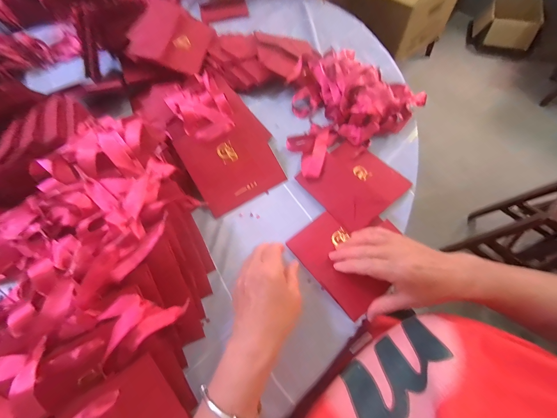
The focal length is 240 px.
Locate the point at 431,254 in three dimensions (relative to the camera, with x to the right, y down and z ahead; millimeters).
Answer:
(182, 54, 284)

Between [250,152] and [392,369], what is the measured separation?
348 millimetres

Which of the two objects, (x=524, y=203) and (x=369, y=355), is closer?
(x=369, y=355)

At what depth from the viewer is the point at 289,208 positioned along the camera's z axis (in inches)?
15.42

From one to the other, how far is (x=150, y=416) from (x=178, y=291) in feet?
0.41

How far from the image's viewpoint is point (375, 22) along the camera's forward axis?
1.03 metres

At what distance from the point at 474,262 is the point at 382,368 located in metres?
0.17

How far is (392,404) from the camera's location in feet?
0.71

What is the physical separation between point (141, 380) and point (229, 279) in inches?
5.57

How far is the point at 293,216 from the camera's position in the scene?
386mm

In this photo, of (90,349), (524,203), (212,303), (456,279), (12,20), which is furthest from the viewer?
(524,203)

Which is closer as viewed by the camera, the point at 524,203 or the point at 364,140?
the point at 364,140

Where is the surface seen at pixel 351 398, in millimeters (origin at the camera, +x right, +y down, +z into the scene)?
(74, 192, 241)

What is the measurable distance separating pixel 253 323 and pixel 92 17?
63.0cm

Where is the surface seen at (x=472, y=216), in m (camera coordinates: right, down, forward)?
(1.045, 0.043, 1.279)

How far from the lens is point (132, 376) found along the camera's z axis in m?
0.25

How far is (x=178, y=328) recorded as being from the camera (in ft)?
0.96

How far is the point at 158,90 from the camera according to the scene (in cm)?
51.3

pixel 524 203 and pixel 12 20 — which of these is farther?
pixel 524 203

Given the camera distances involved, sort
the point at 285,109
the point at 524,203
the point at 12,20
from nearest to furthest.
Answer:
1. the point at 285,109
2. the point at 12,20
3. the point at 524,203

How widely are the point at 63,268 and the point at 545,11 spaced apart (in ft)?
9.79

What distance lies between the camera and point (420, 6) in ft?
3.65

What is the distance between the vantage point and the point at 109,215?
0.859ft
